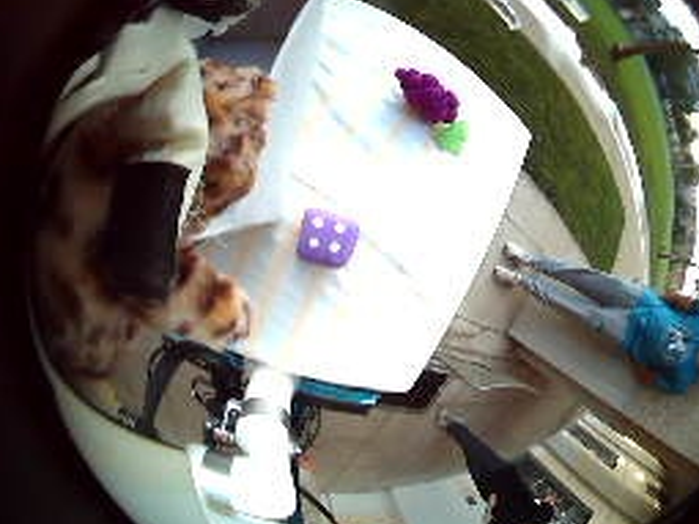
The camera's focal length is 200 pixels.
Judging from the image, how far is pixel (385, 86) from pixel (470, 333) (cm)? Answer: 159.3
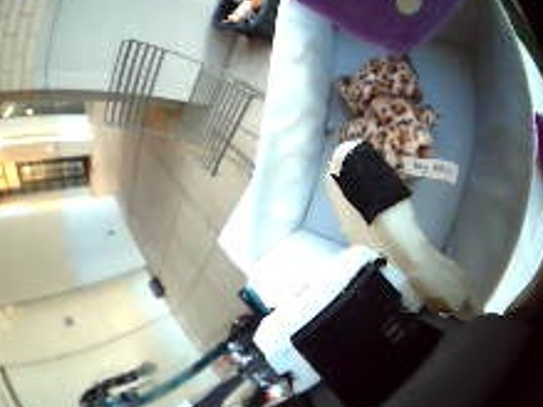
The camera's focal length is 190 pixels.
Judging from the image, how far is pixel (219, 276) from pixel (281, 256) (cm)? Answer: 166.8
